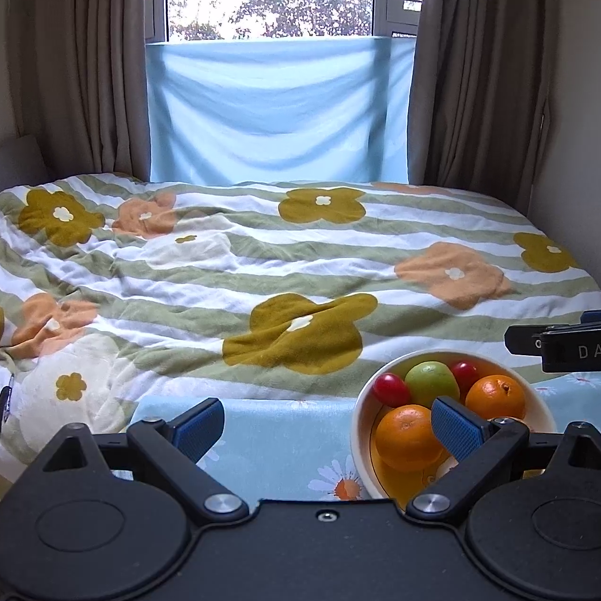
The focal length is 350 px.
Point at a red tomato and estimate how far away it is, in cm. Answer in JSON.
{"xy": [389, 387], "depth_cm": 30.8}
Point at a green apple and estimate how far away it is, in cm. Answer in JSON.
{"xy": [428, 381], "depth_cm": 30.5}
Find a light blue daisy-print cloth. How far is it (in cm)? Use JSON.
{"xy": [276, 449], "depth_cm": 30.8}
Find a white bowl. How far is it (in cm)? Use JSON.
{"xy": [539, 419], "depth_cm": 29.6}
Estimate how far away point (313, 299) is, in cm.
76.0
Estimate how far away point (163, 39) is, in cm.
99.2
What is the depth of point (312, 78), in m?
1.19
